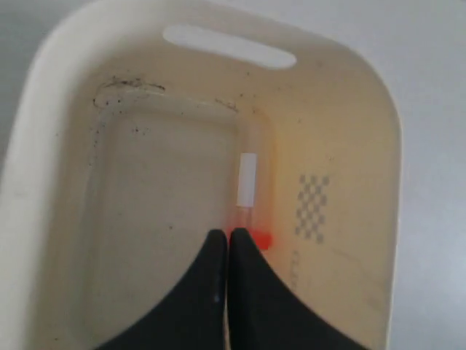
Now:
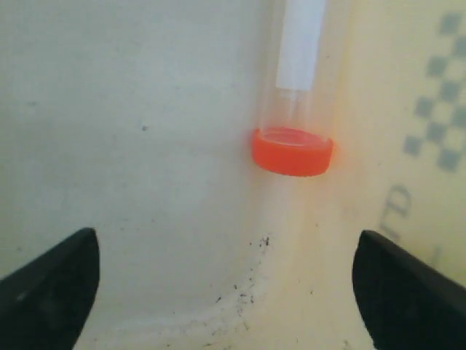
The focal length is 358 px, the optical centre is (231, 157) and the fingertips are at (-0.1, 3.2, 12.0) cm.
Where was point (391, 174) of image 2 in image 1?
[292, 245]
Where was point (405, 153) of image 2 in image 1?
[295, 234]
